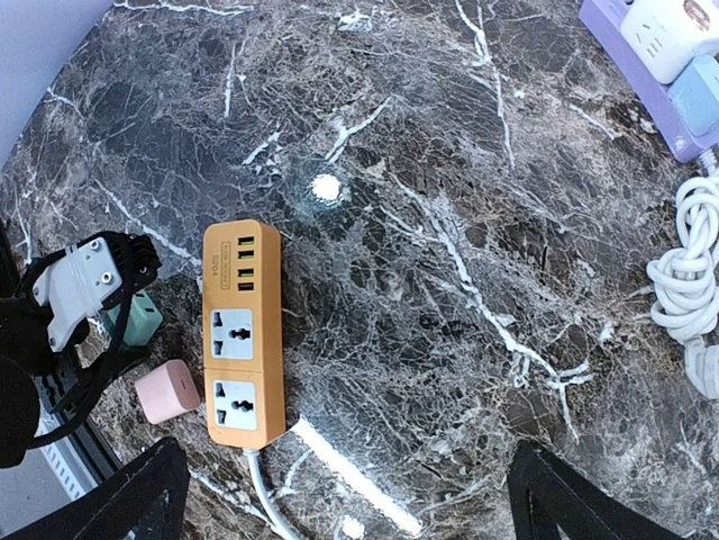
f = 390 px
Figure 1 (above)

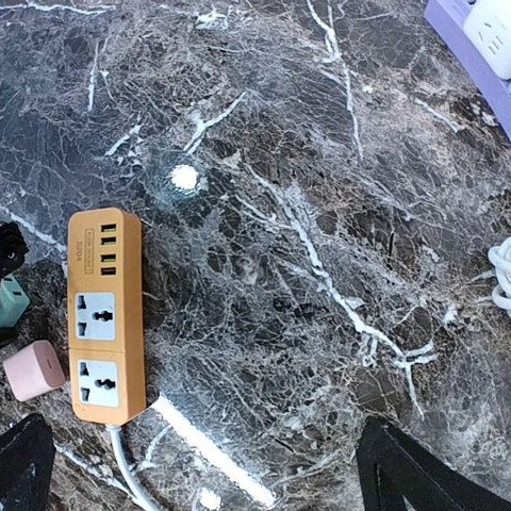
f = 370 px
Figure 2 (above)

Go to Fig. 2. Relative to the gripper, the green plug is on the left.
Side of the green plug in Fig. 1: left.
